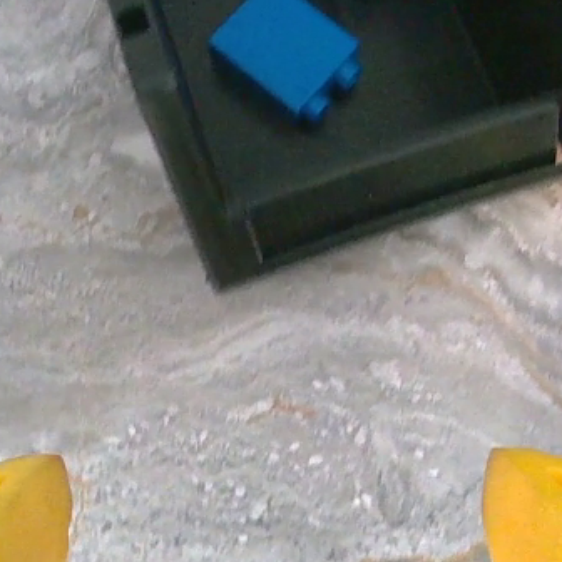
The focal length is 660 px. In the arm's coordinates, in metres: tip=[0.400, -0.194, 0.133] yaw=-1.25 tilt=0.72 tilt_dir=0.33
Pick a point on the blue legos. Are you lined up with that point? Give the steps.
Blue legos: pixel (286, 49)
Spot straight below the gripper: (276, 453)
Gap right in the picture ≈ 0.004 m
Gap up in the picture ≈ 0.125 m
Picture right, in the arm's axes = (cos(yaw), sin(yaw)) = (cos(-1.25), sin(-1.25)) = (0.315, -0.949)
Picture up, in the arm's axes = (-sin(yaw), cos(yaw)) = (0.949, 0.315)
Move = gap right × picture right + gap up × picture up = 0.004 × (0.315, -0.949) + 0.125 × (0.949, 0.315) = (0.120, 0.036) m
Goal = tip + move = (0.400, -0.194) + (0.120, 0.036) = (0.520, -0.158) m
Distance to move = √(0.120² + 0.036²) = 0.125 m
Lined up (within 0.02 m)? 0.125 ≥ 0.02, so no
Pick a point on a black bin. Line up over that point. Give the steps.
Black bin: pixel (390, 198)
Spot straight below the gripper: (276, 453)
Gap right in the picture ≈ 0.031 m
Gap up in the picture ≈ 0.069 m
Picture right, in the arm's axes = (cos(yaw), sin(yaw)) = (cos(-1.25), sin(-1.25)) = (0.315, -0.949)
Picture up, in the arm's axes = (-sin(yaw), cos(yaw)) = (0.949, 0.315)
Move = gap right × picture right + gap up × picture up = 0.031 × (0.315, -0.949) + 0.069 × (0.949, 0.315) = (0.075, -0.008) m
Goal = tip + move = (0.400, -0.194) + (0.075, -0.008) = (0.475, -0.202) m
Distance to move = √(0.075² + (-0.008)²) = 0.075 m
Lined up already (within 0.02 m)? 0.075 ≥ 0.02, so no
